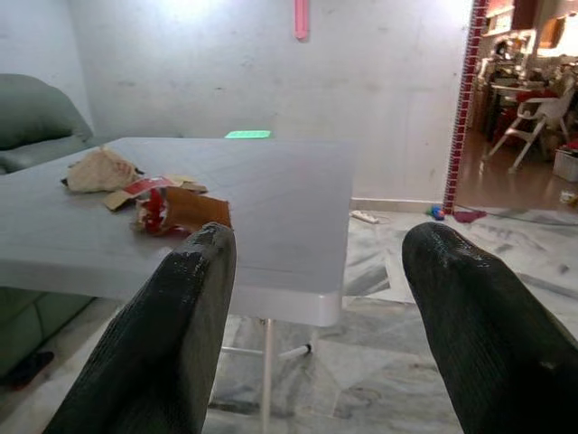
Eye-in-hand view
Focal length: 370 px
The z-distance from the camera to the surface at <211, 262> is 7.4 cm.
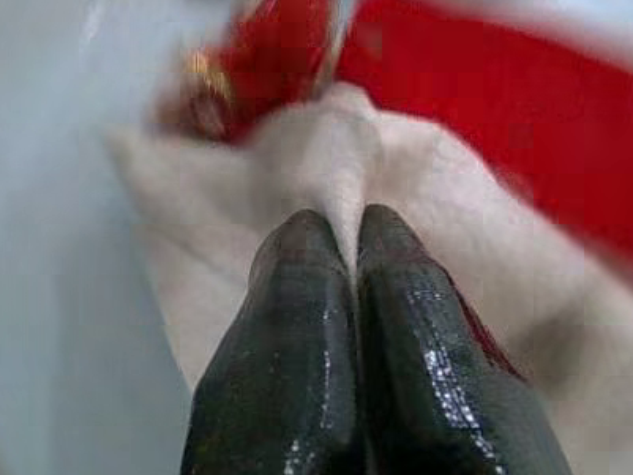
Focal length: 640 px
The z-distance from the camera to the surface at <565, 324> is 11.1 cm.
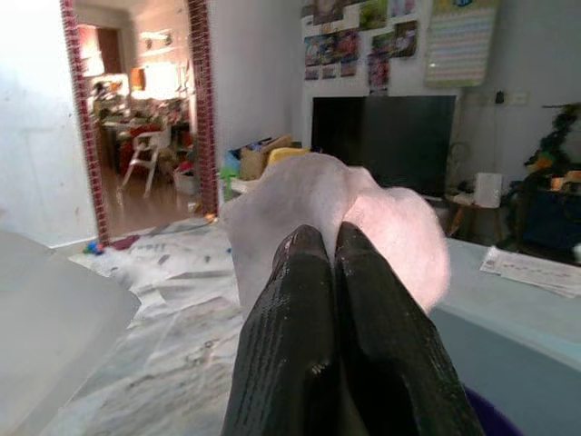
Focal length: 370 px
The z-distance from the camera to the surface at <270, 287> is 6.9 cm.
